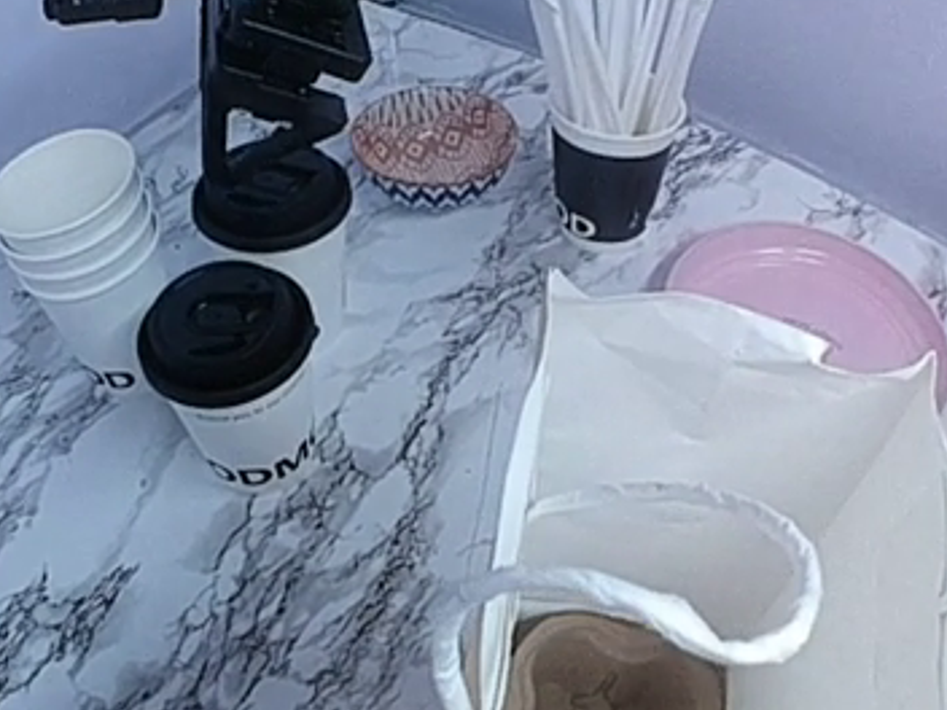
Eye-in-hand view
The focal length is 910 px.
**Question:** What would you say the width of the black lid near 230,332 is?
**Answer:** About 8.7 centimeters, judging by the image.

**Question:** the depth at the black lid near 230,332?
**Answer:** Its depth is about 42.6 centimeters.

